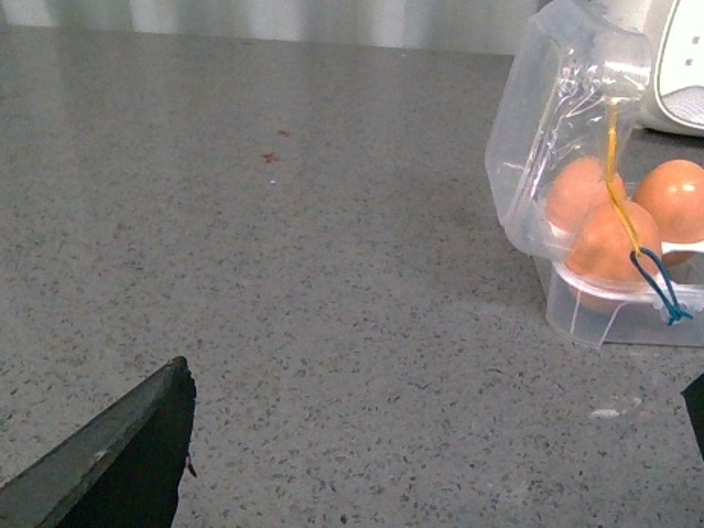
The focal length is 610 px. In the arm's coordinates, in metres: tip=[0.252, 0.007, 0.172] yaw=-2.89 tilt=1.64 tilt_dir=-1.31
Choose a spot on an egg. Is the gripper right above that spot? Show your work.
Egg: pixel (578, 189)
Where the gripper would land: below the image
Offset right in the image ≈ 0.068 m
Offset up in the image ≈ 0.150 m
Image right, in the arm's axes = (cos(yaw), sin(yaw)) = (cos(-2.89), sin(-2.89)) = (-0.969, -0.249)
Image up, in the arm's axes = (-sin(yaw), cos(yaw)) = (0.249, -0.969)
Move = offset right * image right + offset up * image up = 0.068 * (-0.969, -0.249) + 0.150 * (0.249, -0.969) = (-0.029, -0.162) m
New position = tip + move = (0.252, 0.007) + (-0.029, -0.162) = (0.223, -0.155) m
Length of the move = sqrt((-0.029)^2 + (-0.162)^2) = 0.165 m
Lined up (within 0.02 m)? 0.165 >= 0.02, so no
